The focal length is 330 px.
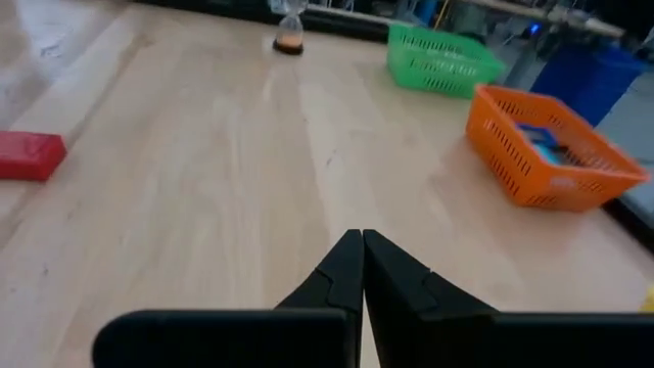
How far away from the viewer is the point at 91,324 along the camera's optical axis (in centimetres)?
16.3

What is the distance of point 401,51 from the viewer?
1.482 ft

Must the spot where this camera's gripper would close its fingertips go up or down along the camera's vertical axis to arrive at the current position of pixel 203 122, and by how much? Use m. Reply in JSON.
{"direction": "up", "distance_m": 0.078}

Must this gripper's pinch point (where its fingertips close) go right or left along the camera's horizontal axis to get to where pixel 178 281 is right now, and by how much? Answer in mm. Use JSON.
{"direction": "left", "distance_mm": 98}

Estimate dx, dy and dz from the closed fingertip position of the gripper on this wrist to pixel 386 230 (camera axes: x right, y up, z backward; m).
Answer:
(0.033, -0.016, -0.145)

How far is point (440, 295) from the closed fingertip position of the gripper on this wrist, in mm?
47

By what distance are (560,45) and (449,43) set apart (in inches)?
112.40

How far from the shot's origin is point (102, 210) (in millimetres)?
214

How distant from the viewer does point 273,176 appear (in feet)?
0.899

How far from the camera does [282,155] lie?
11.67 inches

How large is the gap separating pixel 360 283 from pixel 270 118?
0.958 ft

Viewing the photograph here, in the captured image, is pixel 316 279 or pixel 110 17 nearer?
pixel 316 279

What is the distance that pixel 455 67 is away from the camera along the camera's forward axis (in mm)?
454

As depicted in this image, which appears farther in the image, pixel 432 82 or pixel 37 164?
pixel 432 82

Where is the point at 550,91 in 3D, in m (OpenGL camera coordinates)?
(1.858, 0.792, -2.783)

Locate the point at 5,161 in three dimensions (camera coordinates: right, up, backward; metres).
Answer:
(-0.204, 0.015, -0.207)

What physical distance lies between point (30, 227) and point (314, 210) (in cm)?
17.6

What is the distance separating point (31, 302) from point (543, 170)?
1.168 feet

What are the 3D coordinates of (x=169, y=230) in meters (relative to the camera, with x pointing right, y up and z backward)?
(-0.104, -0.029, -0.214)

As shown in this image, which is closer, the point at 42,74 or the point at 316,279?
the point at 316,279

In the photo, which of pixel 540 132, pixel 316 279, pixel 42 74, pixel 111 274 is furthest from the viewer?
pixel 540 132

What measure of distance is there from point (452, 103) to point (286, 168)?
298 millimetres

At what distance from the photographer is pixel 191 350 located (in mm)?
36

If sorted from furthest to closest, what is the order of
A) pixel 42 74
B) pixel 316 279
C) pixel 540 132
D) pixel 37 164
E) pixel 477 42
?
pixel 477 42, pixel 540 132, pixel 42 74, pixel 37 164, pixel 316 279

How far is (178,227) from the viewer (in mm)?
217

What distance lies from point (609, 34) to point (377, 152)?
2.908m

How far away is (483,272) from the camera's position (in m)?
0.244
